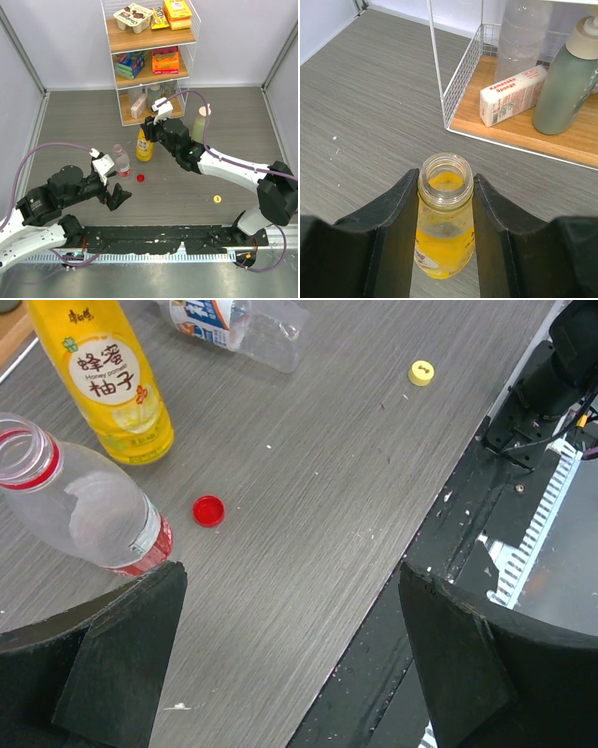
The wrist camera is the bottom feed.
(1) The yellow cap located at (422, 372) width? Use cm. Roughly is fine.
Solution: 3
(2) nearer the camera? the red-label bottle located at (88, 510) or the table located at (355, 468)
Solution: red-label bottle
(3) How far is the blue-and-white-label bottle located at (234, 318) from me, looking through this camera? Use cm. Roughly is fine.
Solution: 39
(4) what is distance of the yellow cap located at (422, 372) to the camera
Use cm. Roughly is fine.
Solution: 45
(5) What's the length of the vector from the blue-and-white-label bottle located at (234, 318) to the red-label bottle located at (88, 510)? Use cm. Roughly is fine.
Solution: 30
